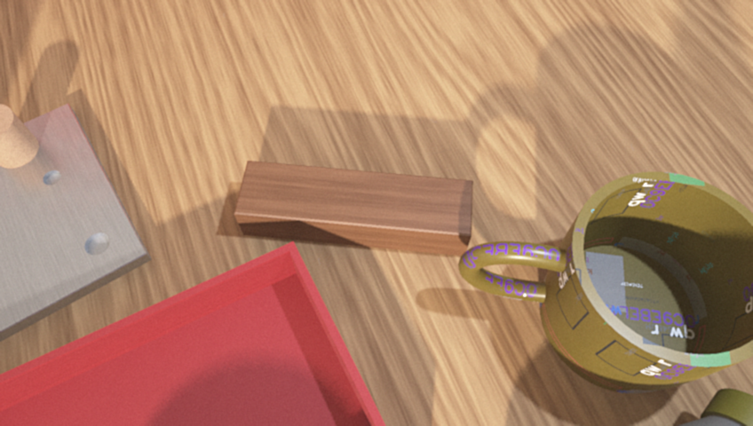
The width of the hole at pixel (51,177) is 1 centimetre.
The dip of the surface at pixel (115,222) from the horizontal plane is 0°.
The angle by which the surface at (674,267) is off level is 83°.
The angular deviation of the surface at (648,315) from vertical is 90°.
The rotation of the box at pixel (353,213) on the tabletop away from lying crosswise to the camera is 6°.
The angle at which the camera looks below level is 62°.
